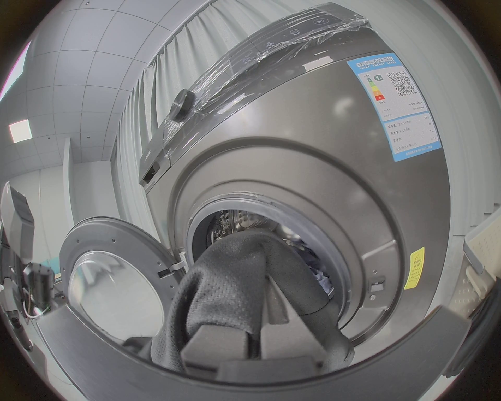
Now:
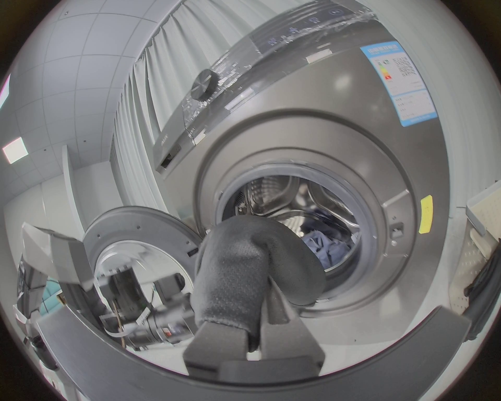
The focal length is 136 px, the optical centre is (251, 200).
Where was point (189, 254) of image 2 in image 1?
[160, 274]
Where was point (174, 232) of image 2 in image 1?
[147, 250]
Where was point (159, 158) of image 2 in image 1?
[143, 173]
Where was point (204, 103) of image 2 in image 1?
[180, 124]
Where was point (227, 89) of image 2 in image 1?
[199, 112]
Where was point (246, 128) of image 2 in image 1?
[214, 155]
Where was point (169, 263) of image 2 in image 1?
[140, 280]
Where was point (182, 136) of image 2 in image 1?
[160, 155]
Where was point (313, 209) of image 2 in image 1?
[298, 238]
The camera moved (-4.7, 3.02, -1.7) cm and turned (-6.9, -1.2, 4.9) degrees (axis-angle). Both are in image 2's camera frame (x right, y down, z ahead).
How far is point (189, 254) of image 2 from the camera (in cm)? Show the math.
Same point in image 1: (160, 274)
Lens distortion: too large to triangulate
Depth ≈ 30.5 cm
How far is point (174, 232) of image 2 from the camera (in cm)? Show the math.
Same point in image 1: (147, 250)
Lens distortion: too large to triangulate
Depth ≈ 29.4 cm
